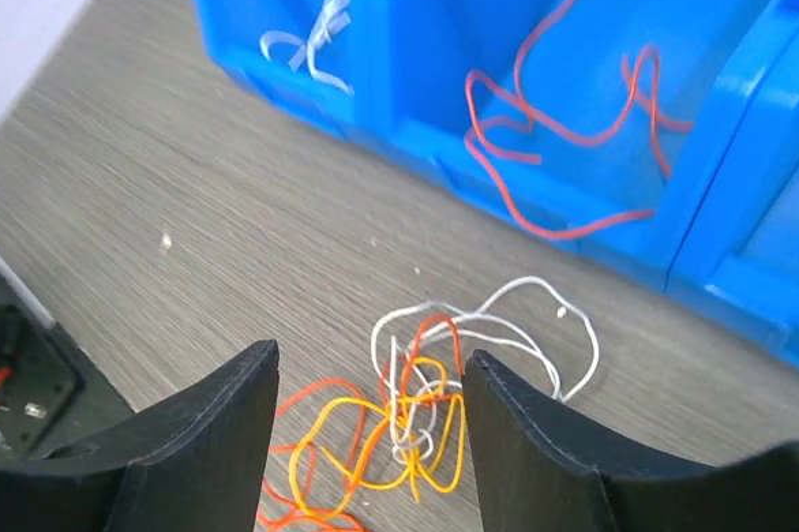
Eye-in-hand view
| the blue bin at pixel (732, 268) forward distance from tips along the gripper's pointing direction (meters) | 0.045 |
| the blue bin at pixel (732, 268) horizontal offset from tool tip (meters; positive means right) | 0.127 |
